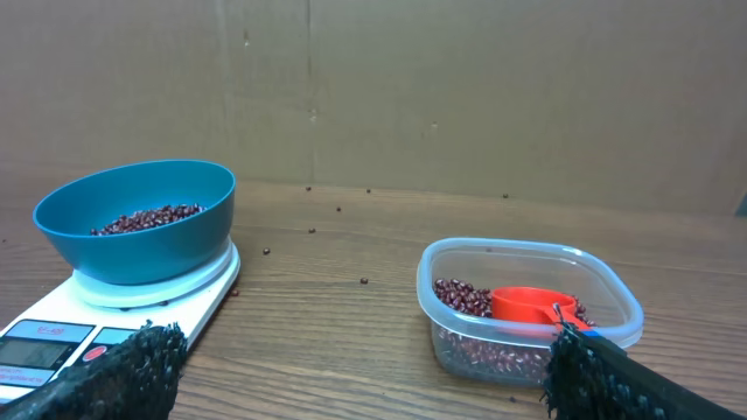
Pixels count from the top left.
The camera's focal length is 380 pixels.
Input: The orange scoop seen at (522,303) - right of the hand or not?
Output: yes
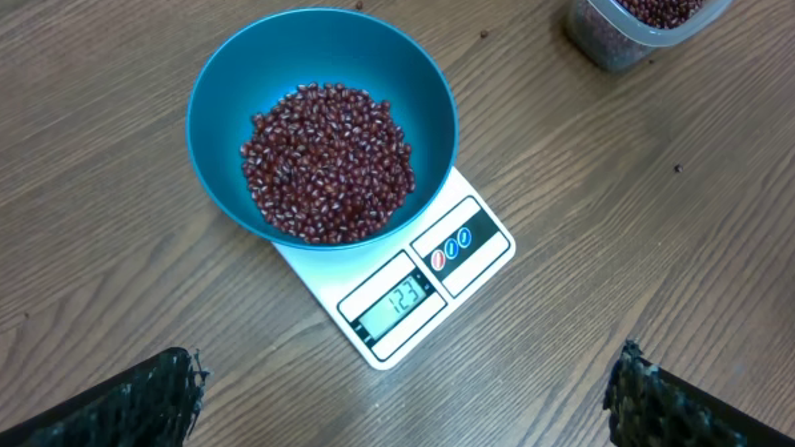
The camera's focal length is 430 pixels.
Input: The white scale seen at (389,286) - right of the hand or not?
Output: no
